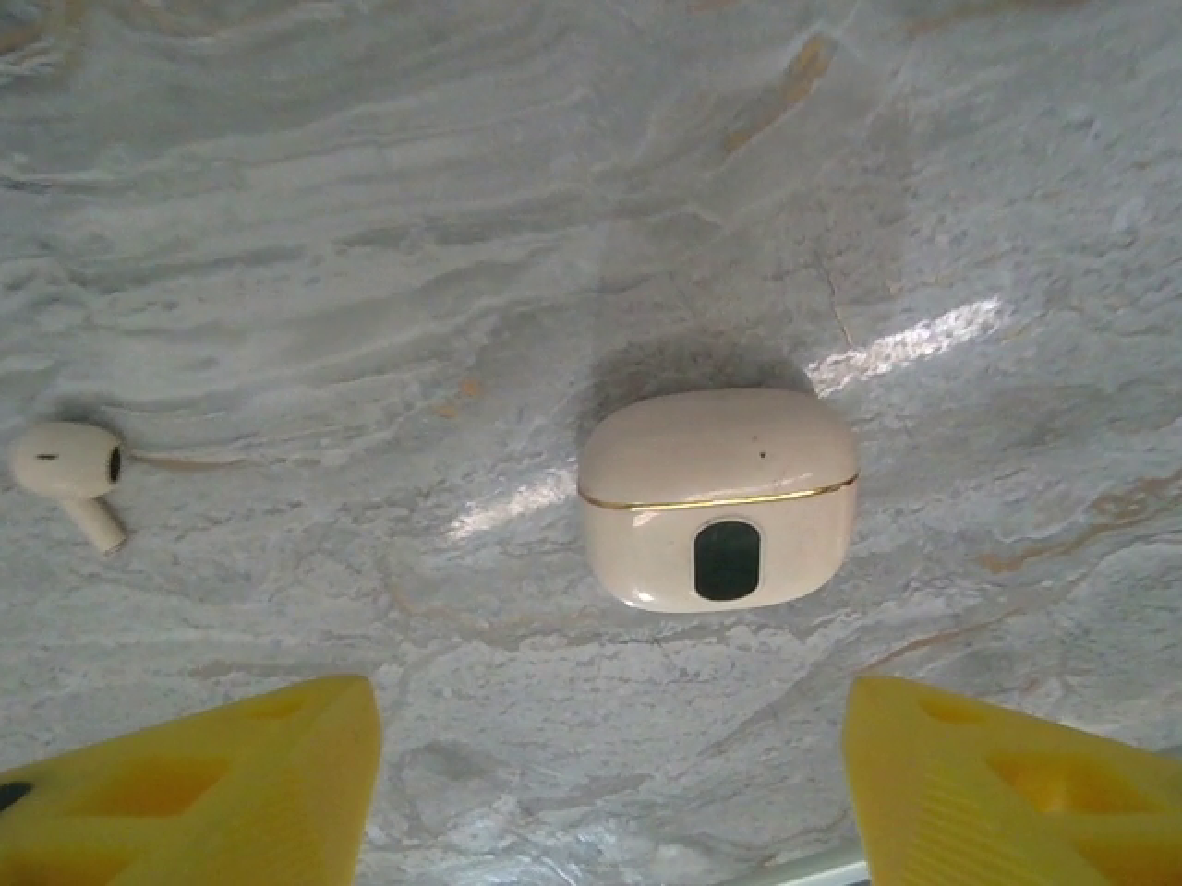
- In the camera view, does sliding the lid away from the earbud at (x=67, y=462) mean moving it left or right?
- right
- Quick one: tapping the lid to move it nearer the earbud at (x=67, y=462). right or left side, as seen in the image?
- right
